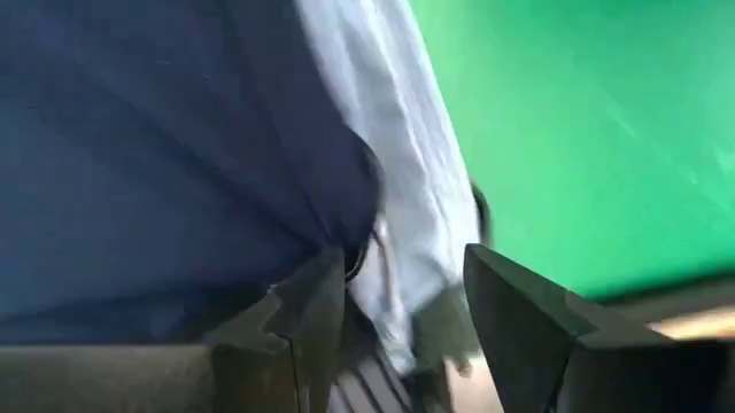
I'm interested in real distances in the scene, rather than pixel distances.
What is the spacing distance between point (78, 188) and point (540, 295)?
0.172m

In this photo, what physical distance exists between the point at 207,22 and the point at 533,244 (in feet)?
0.682

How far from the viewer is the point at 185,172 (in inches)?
6.22

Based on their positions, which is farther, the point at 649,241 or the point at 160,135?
the point at 649,241

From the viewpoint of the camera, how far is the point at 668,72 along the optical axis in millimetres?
209

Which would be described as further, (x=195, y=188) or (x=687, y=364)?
(x=195, y=188)

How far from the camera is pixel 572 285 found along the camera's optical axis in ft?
0.771

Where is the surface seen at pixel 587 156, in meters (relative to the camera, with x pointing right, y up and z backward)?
(0.129, 0.030, -0.217)

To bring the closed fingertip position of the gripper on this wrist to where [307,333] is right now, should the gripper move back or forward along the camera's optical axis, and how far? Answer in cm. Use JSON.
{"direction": "back", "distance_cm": 4.5}

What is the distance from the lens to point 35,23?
0.468 feet

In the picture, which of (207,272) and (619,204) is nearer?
(207,272)

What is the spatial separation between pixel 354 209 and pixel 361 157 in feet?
0.069

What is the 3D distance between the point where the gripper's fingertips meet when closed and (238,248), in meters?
0.086

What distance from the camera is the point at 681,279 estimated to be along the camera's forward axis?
239mm

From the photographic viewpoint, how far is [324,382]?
0.079 meters

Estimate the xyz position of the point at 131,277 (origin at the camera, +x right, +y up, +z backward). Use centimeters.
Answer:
(-10.0, -2.9, -15.6)

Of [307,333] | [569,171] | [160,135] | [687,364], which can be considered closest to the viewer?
[687,364]

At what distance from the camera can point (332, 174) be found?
15.4 centimetres

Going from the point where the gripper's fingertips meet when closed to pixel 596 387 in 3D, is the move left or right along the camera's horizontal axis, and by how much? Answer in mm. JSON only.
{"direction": "right", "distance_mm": 24}

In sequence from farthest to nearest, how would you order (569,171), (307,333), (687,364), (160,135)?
(569,171), (160,135), (307,333), (687,364)

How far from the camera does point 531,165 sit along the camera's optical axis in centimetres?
21.6

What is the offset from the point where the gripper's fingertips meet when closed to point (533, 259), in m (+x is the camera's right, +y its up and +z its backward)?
(0.092, -0.014, -0.120)

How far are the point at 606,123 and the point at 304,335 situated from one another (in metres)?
0.223

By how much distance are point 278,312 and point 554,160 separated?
0.201 m

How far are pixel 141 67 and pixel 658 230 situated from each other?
0.294 metres

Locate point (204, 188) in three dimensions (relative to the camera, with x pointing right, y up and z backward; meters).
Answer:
(-0.070, 0.008, -0.160)

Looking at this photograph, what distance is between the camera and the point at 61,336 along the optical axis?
149mm
